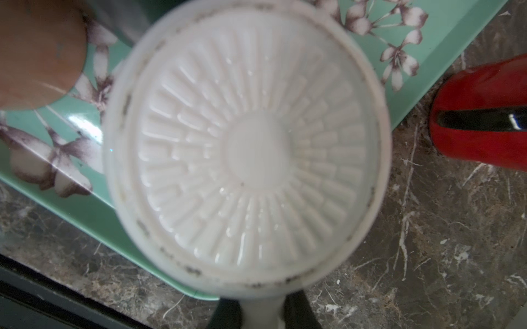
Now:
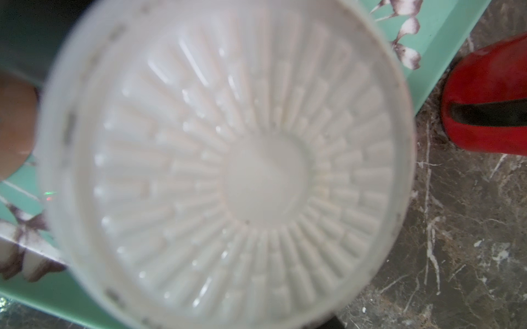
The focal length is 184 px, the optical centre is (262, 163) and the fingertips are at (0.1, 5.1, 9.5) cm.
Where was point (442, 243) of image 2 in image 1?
[413, 236]
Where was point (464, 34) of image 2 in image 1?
[457, 51]
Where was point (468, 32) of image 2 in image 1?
[461, 50]
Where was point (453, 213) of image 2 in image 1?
[426, 210]
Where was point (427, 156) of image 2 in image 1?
[412, 155]
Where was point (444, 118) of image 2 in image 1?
[431, 124]
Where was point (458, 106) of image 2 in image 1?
[443, 112]
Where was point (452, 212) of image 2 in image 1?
[426, 210]
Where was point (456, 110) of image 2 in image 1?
[441, 116]
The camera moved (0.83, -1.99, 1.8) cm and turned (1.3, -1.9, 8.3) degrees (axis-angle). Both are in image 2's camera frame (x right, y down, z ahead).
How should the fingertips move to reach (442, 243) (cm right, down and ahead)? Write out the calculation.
Match in image 1: (413, 236)
Lens distortion: small
With the camera's turn undone = (413, 236) rotated by (-1.3, 1.9, -8.3) degrees = (435, 219)
Parallax in y = 219 − 243 = -24 px
Pixels from centre = 219 − 163 = 56 px
Depth = (focal length × move down − pixels from centre × move ahead) / parallax = (184 × (-1.99) − 56 × 1.8) / (-24) = (-366.16 − 100.8) / (-24) = -466.96 / (-24) = 19.5 cm
Right of the camera ≈ 19.1 cm
Down from the camera ≈ 8.0 cm
From the fingertips = (right, down, depth) − fingertips = (19.1, 8.0, 19.5) − (0.1, 5.1, 9.5) = (19.0, 2.9, 10.0) cm
Is that point where the fingertips would close? no
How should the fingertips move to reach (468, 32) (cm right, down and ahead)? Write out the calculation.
Match in image 1: (461, 50)
Lens distortion: small, but non-square pixels can throw off triangulation
Depth ≈ 13.8 cm
Right of the camera ≈ 15.5 cm
Down from the camera ≈ -9.2 cm
From the fingertips = (right, down, depth) − fingertips = (15.5, -9.2, 13.8) − (0.1, 5.1, 9.5) = (15.4, -14.3, 4.3) cm
Is that point where the fingertips would close? no
